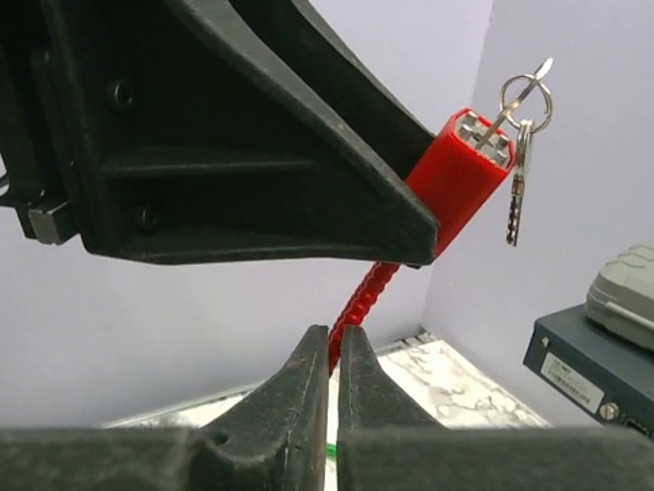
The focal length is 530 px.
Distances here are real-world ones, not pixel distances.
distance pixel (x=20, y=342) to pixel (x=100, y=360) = 3.6 inches
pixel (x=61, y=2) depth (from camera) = 4.1 inches
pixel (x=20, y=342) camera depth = 23.5 inches
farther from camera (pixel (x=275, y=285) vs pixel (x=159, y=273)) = Pixel (x=275, y=285)
